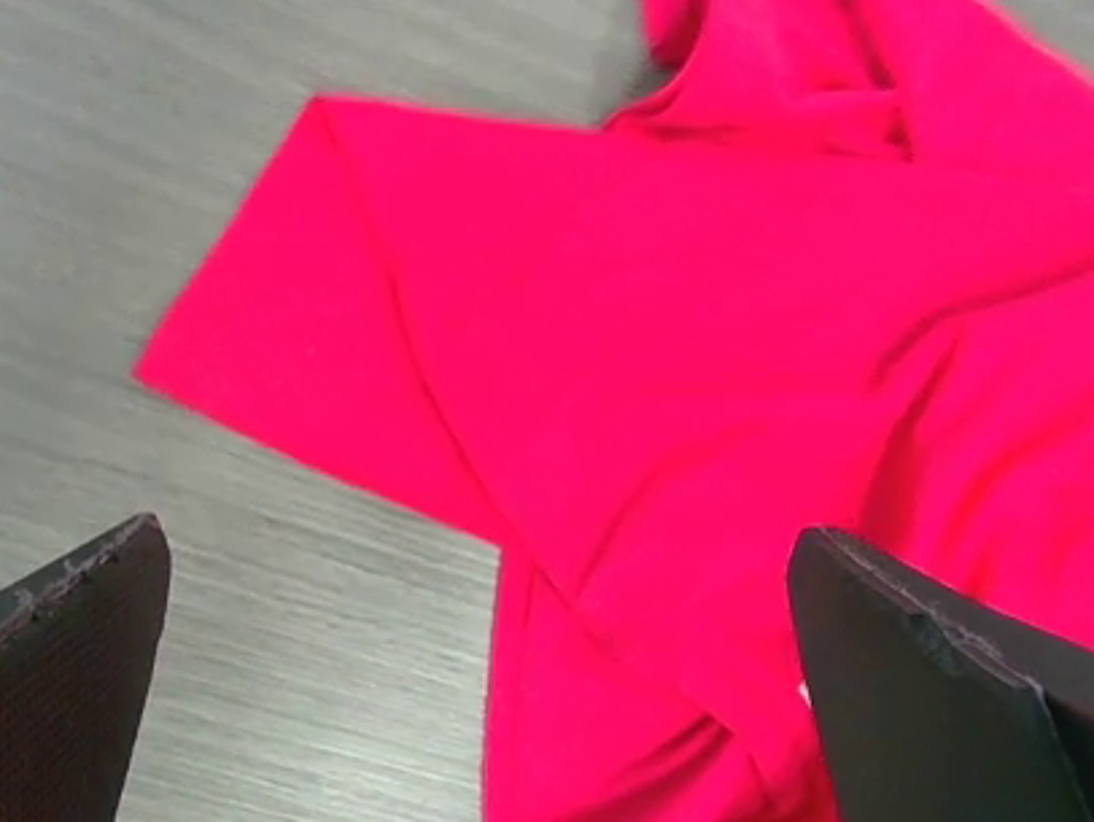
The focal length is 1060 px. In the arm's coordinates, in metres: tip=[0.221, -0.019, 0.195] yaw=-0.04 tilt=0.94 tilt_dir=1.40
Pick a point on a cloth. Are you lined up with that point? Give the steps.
Cloth: pixel (877, 281)
Going straight down, the gripper lands at: (382, 510)
Offset right in the picture ≈ 0.171 m
Offset up in the picture ≈ 0.079 m
Picture right, in the arm's axes = (cos(yaw), sin(yaw)) = (cos(-0.04), sin(-0.04)) = (0.999, -0.040)
Picture up, in the arm's axes = (-sin(yaw), cos(yaw)) = (0.040, 0.999)
Move = offset right · picture right + offset up · picture up = 0.171 · (0.999, -0.040) + 0.079 · (0.040, 0.999) = (0.174, 0.072) m
New position = tip + move = (0.221, -0.019) + (0.174, 0.072) = (0.395, 0.053) m
Distance to move = √(0.174² + 0.072²) = 0.188 m
Lined up (within 0.02 m)? 0.188 ≥ 0.02, so no
